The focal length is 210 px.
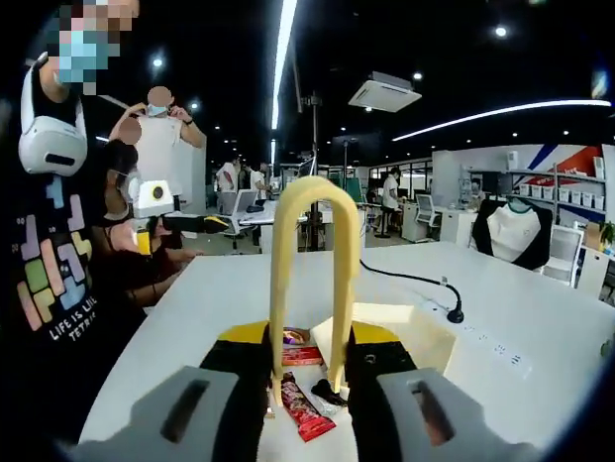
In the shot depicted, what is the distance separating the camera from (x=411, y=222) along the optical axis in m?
3.797

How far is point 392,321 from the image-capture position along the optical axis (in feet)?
1.079

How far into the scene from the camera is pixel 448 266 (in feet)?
1.963

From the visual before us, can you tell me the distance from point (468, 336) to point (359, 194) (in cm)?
172.5

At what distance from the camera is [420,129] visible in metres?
3.740

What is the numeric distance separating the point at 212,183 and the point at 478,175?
23.199ft

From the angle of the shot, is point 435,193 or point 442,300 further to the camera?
point 435,193

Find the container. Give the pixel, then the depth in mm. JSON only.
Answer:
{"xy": [415, 334], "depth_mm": 283}

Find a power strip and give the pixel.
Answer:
(494, 349)

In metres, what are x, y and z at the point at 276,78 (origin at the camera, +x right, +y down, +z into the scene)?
(-0.407, -2.001, 2.191)

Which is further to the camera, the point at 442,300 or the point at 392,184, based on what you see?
the point at 392,184

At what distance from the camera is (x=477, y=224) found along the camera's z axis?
0.812 meters

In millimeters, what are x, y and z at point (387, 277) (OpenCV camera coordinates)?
(224, 129, 543)

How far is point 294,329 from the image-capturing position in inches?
11.75

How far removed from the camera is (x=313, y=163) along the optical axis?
0.797 meters

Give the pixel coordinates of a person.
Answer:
(53, 249)

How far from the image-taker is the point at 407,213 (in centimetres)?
391.5

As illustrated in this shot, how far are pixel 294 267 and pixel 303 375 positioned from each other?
414 millimetres

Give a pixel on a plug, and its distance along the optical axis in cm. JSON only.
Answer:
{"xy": [454, 315], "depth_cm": 30.2}

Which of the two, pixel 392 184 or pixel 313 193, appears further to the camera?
pixel 392 184

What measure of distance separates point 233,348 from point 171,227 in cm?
35.7
